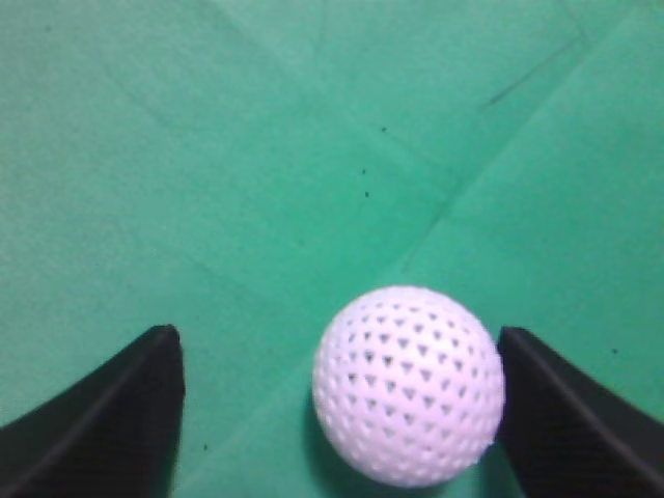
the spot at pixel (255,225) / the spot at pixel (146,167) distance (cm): 3.1
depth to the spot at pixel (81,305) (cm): 13.0
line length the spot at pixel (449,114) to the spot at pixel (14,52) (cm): 11.1
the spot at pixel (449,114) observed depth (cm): 13.2
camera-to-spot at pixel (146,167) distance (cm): 13.0
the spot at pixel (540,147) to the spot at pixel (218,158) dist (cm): 8.3
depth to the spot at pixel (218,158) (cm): 13.1
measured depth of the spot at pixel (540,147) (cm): 13.2
